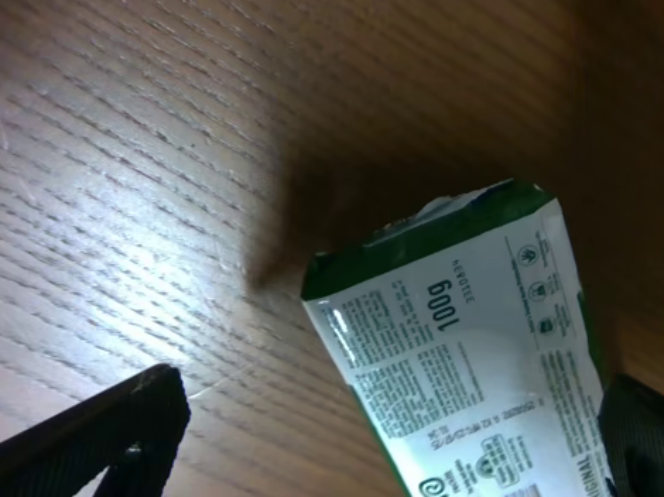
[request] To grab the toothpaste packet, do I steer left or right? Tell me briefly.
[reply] Right, I think.
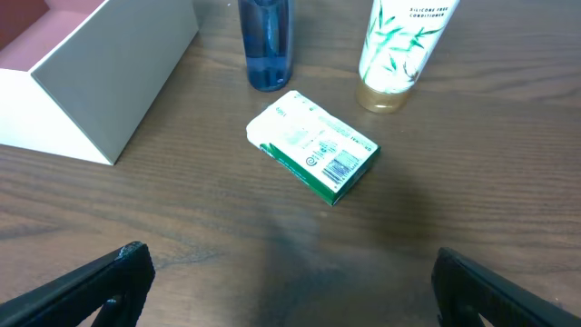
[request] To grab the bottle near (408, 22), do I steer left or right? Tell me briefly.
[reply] Right, I think.
